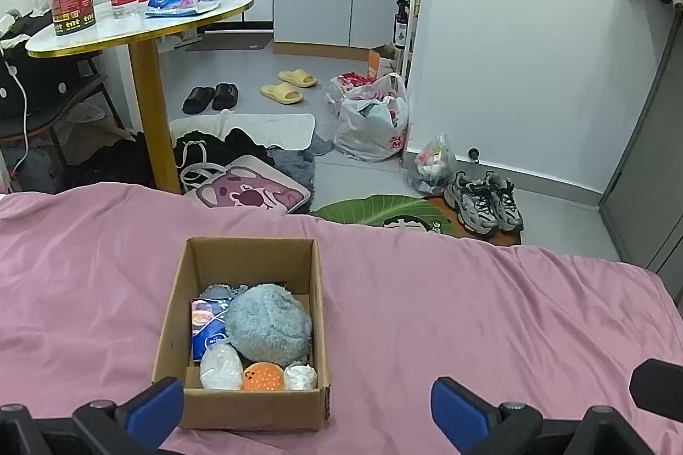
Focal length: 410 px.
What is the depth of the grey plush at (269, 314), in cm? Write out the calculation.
True size ≈ 8.0 cm
Edges: (260, 361), (276, 285)
Size in pixels = √((276 − 260)² + (361 − 285)²) = 78 px
Distance = focal length × true size / size in pixels = 410 × 8.0 / 78 = 42.1 cm
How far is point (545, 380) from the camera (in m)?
0.437
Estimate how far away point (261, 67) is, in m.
2.165
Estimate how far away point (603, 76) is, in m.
1.024
